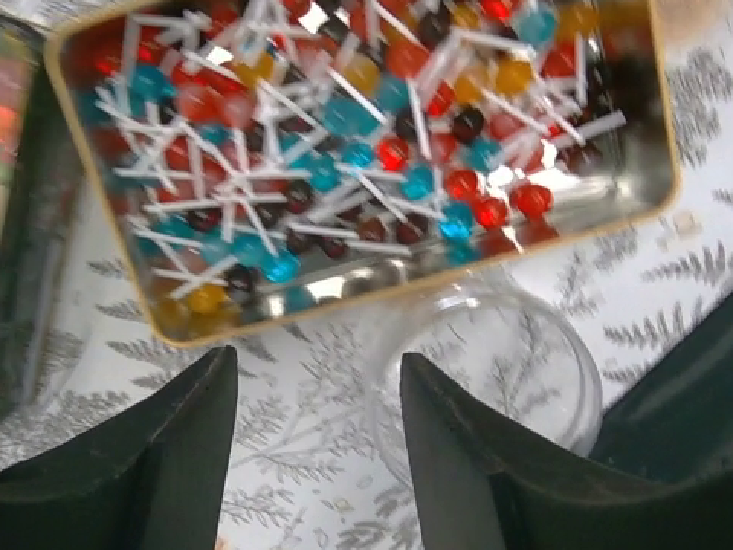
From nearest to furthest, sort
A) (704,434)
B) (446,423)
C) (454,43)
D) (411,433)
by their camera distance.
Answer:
(446,423) → (411,433) → (454,43) → (704,434)

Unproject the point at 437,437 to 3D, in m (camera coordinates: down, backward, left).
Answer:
(0.028, -0.102, -0.012)

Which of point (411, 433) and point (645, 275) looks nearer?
point (411, 433)

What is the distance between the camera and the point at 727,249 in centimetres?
26.6

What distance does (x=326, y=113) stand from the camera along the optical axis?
220 mm

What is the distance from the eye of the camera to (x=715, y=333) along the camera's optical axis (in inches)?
10.87

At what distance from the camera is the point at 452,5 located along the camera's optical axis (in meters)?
0.221

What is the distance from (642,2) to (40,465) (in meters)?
0.213

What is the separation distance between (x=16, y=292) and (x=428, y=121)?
169 mm

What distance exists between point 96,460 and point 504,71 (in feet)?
0.661

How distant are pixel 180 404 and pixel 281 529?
0.218 meters

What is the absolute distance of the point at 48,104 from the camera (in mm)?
199

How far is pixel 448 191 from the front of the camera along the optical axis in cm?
24.1

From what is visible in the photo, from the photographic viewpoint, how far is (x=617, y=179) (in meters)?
0.242

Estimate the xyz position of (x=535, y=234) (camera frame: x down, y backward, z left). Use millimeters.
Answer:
(-15, -223, -61)

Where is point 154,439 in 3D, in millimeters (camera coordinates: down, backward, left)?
(24, -86, 31)

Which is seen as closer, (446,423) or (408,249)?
(446,423)

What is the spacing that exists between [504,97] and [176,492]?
193mm

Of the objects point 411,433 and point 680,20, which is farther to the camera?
point 680,20

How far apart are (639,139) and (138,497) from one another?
0.209m

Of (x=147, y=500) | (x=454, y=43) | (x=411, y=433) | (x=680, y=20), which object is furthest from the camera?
(x=680, y=20)

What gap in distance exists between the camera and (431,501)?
0.107 m

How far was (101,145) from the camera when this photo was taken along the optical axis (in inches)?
8.34
